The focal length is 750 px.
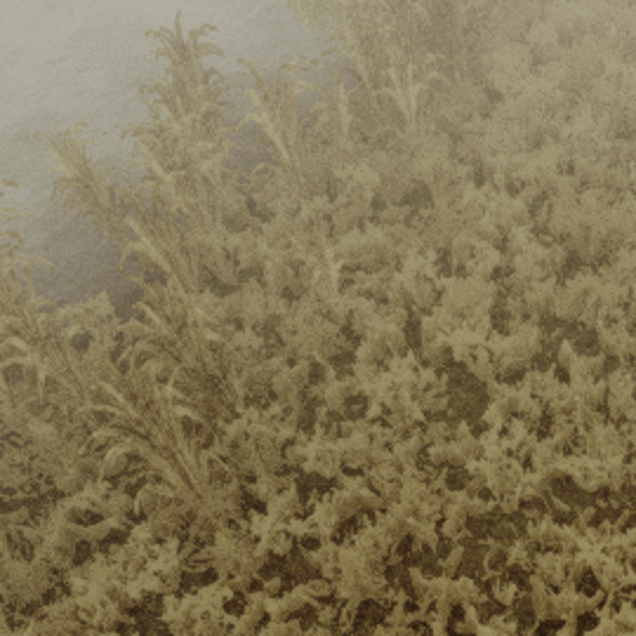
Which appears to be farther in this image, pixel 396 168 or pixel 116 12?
pixel 116 12

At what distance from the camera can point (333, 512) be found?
590 cm

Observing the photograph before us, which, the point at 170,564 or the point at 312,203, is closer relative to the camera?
the point at 170,564

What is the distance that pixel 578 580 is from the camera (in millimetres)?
5235

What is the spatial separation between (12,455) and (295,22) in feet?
26.4

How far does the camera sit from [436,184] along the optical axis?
790cm

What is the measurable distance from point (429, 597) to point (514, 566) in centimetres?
63

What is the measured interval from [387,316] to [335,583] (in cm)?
247

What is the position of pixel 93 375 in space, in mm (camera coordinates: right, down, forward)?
(-1855, 422, 6939)

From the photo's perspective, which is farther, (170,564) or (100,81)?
(100,81)

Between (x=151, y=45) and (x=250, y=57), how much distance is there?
200 cm

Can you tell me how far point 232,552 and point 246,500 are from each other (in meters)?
0.61

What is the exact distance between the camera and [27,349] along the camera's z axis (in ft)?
21.3

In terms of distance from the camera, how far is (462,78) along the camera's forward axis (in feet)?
29.5

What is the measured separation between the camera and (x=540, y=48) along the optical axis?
924 centimetres

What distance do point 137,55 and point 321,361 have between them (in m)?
7.73

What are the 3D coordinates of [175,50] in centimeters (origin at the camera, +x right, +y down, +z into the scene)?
(-169, -328, 909)

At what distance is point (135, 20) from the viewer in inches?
517

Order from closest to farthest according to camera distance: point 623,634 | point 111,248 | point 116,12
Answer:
1. point 623,634
2. point 111,248
3. point 116,12

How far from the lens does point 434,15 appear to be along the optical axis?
8518 mm

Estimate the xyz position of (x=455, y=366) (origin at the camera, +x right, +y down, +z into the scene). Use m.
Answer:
(1.24, 0.39, 6.65)

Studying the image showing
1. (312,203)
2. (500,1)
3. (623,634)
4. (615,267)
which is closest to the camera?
(623,634)

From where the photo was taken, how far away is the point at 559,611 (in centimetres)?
505
